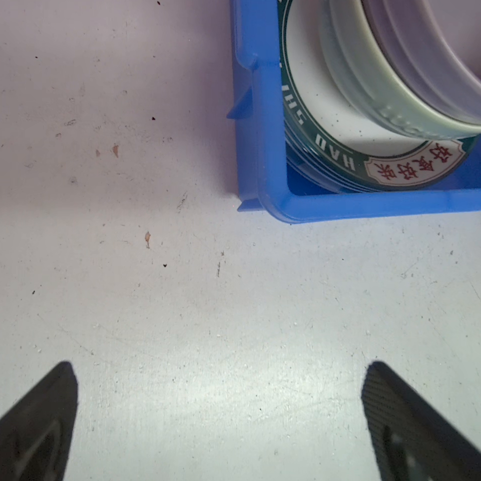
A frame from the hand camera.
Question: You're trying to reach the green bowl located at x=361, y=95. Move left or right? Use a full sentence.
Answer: To bring the tool in line with the green bowl located at x=361, y=95, nudge it right.

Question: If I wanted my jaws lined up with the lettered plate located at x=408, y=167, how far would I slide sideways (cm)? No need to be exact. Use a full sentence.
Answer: Lining my fingers up with the lettered plate located at x=408, y=167 takes a sideways move of 14 cm right.

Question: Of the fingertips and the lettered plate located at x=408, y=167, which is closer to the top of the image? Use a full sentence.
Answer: The lettered plate located at x=408, y=167 is nearer the top of the image than the fingertips.

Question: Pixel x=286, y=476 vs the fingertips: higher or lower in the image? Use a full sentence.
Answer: In the image, pixel x=286, y=476 appears lower than the fingertips.

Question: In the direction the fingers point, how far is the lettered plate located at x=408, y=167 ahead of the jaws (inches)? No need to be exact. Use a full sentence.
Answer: The forward distance from the fingertips along the tool axis to the lettered plate located at x=408, y=167 is 6 in.

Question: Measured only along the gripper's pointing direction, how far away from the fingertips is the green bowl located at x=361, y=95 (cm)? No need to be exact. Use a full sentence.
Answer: The forward offset of the green bowl located at x=361, y=95 from the gripper's fingertips along the tool axis is 15 cm.

